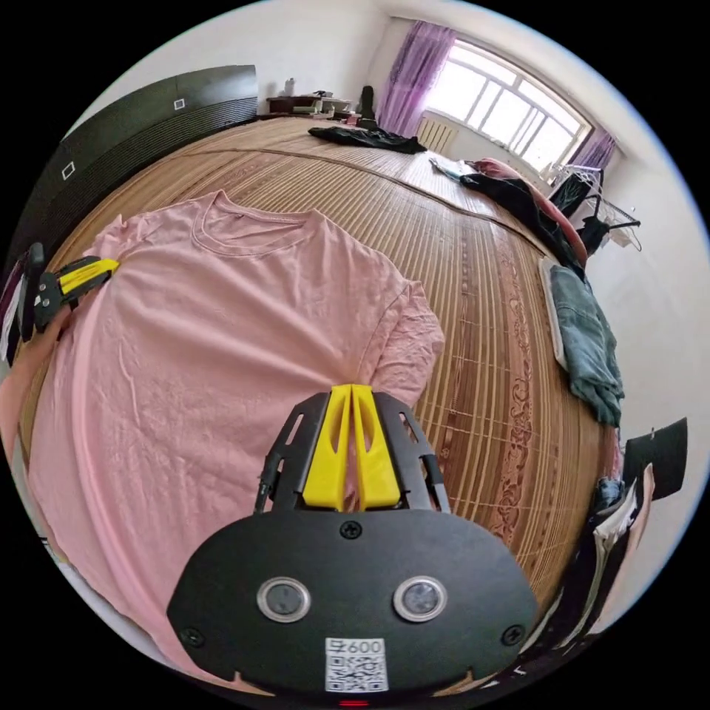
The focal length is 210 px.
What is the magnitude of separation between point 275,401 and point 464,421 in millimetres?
212

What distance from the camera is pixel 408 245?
0.33 m

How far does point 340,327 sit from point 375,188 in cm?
43.1

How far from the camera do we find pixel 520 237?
0.43 m

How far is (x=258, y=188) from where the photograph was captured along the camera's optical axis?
0.32 meters

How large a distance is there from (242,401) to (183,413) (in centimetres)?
6.7

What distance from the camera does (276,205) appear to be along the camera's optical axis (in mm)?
305

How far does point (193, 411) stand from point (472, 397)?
0.32 meters

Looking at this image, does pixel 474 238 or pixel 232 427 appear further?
pixel 474 238

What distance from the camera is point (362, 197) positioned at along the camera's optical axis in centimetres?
36.7

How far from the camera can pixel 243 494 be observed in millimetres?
155

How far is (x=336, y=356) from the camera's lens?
0.20m

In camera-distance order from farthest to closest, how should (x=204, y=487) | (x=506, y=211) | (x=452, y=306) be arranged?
(x=506, y=211) → (x=452, y=306) → (x=204, y=487)

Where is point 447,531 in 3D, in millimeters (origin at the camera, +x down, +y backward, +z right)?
(44, -42, 25)

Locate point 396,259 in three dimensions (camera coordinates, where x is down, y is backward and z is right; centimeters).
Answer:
(-16.8, -30.9, 6.8)

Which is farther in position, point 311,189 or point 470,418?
point 311,189

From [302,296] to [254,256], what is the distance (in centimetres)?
10.8

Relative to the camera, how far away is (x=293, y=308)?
21.6 centimetres

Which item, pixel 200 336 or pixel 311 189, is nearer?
pixel 200 336

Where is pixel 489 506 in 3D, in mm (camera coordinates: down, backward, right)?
(166, -179, 158)

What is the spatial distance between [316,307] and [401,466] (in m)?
0.19

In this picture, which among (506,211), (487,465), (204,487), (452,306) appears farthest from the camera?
(506,211)

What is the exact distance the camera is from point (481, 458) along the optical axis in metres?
0.20
